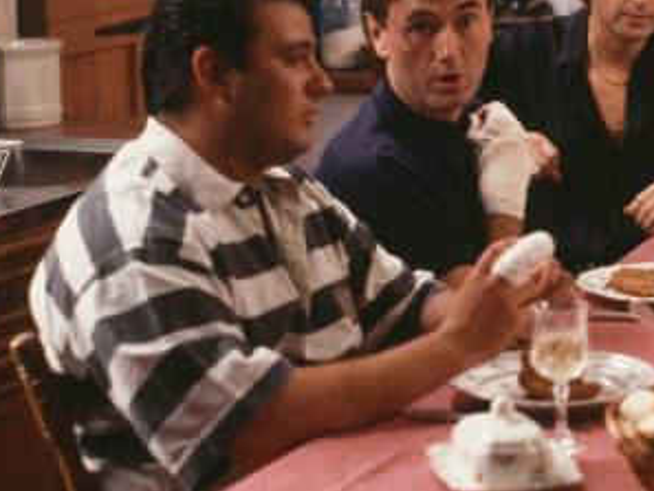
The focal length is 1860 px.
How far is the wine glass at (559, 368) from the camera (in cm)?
193.6
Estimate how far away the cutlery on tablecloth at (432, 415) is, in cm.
204.3
